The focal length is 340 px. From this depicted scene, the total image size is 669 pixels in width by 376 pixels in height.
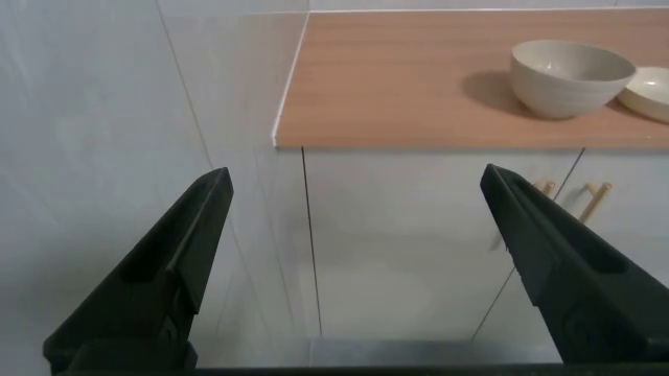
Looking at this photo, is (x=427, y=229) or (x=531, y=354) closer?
(x=427, y=229)

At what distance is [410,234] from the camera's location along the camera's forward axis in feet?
1.861

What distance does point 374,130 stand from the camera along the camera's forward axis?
420 millimetres

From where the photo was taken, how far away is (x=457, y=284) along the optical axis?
27.20 inches

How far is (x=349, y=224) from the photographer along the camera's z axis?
0.548 metres

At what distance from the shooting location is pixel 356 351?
0.971 m

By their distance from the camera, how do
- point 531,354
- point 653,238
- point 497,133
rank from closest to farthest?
point 497,133, point 653,238, point 531,354

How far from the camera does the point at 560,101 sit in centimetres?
42.1

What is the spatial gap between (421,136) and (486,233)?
0.257 metres

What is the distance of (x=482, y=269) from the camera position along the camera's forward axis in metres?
0.651

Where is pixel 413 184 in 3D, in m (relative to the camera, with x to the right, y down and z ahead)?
(0.114, -0.010, 0.488)

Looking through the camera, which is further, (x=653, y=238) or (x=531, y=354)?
(x=531, y=354)

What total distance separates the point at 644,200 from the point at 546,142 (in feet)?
0.815

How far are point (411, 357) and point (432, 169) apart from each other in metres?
0.705

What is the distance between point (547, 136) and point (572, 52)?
0.557 ft

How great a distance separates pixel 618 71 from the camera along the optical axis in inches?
18.06

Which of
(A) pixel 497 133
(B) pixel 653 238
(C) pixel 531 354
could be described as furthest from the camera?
(C) pixel 531 354

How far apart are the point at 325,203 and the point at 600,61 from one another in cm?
43.8

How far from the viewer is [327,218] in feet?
1.764

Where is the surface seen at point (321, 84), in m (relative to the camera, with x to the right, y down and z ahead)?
(-0.018, -0.162, 0.515)

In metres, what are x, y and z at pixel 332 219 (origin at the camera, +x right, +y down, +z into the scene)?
(-0.001, 0.045, 0.540)

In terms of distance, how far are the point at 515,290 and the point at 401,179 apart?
0.438 metres

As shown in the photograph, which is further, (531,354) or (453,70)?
(531,354)
